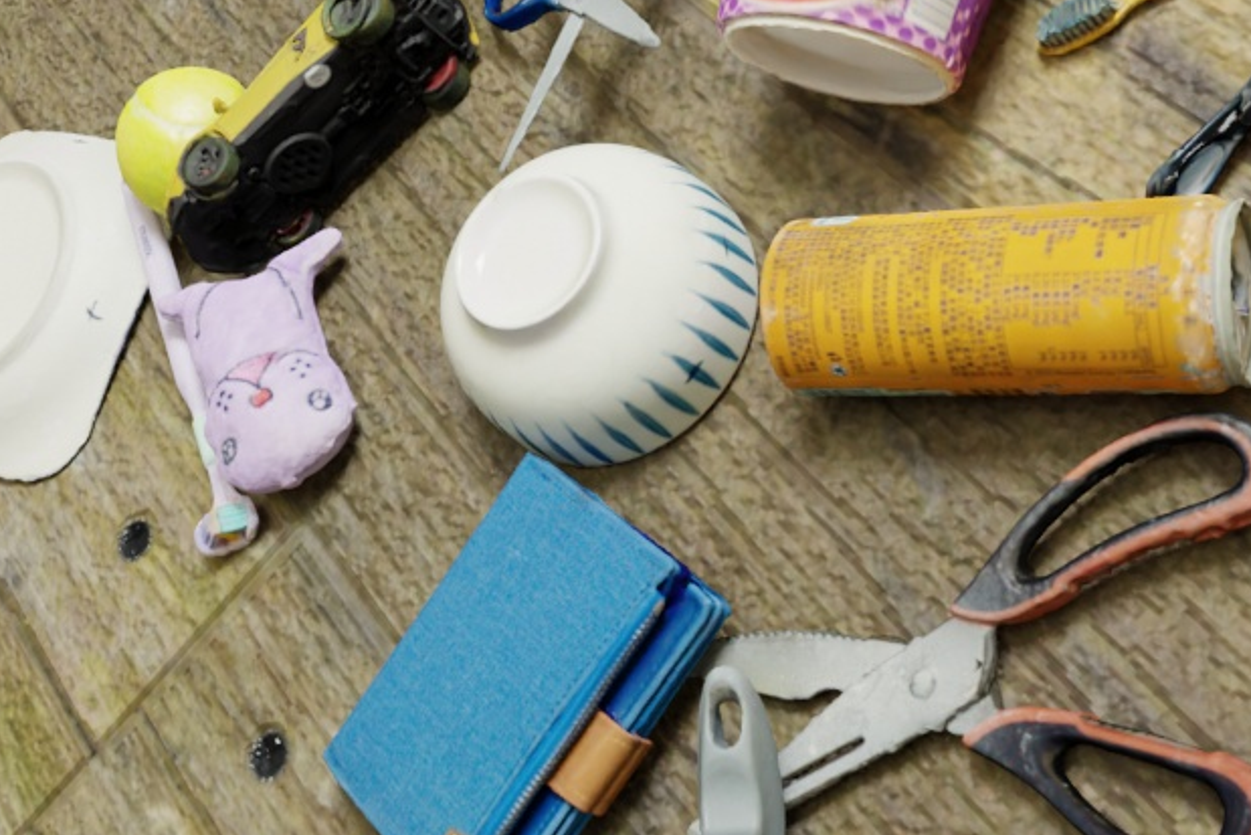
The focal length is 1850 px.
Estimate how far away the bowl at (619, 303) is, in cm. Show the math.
Opposite edges: (598, 143), (598, 466)
Actual size across the view ≈ 11.4 cm
Apparent size = 466 - 143 = 323 px
Depth = focal length · actual size / apparent size = 1850 · 11.4 / 323 = 65.3 cm
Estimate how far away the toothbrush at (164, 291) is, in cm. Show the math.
Opposite edges: (140, 202), (218, 557)
Actual size across the view ≈ 15.1 cm
Apparent size = √((218 - 140)² + (557 - 202)²) = 363 px
Depth = focal length · actual size / apparent size = 1850 · 15.1 / 363 = 77.0 cm
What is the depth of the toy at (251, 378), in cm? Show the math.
Opposite edges: (291, 247), (291, 489)
Actual size across the view ≈ 9.5 cm
Apparent size = 489 - 247 = 242 px
Depth = focal length · actual size / apparent size = 1850 · 9.5 / 242 = 72.6 cm
